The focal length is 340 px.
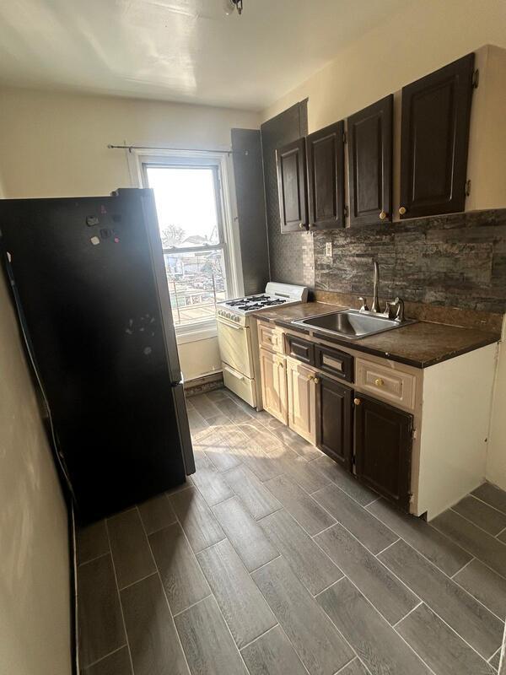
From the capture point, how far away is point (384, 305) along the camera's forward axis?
96.2 inches

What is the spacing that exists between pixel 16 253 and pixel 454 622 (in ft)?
8.18

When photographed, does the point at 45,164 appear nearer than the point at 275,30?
No

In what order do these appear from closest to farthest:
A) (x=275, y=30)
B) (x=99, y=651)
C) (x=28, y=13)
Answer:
(x=99, y=651)
(x=28, y=13)
(x=275, y=30)

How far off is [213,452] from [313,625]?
137 centimetres

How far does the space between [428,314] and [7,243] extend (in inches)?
92.9

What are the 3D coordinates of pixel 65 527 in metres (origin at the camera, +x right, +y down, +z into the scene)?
(-1.00, 1.01, 1.82)

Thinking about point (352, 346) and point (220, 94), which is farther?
point (220, 94)

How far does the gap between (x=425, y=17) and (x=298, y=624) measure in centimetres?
304

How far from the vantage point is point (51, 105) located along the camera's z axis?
102 inches

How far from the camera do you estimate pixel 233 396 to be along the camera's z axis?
3514 millimetres

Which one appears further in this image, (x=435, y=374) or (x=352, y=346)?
(x=352, y=346)

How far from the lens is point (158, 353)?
2.05 meters

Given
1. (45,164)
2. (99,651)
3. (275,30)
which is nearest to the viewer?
(99,651)

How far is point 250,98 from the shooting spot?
9.95 feet

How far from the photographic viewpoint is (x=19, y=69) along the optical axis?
2236 millimetres

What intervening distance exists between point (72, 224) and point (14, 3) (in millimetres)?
1061

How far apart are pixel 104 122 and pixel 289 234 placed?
1.83m

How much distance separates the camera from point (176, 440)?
2.21 meters

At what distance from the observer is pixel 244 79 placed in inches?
105

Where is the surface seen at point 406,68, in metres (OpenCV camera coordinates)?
(0.90, -1.58, 2.01)

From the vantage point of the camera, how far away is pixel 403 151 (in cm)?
173

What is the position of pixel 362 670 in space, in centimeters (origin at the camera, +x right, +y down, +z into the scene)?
(39, 120, 124)
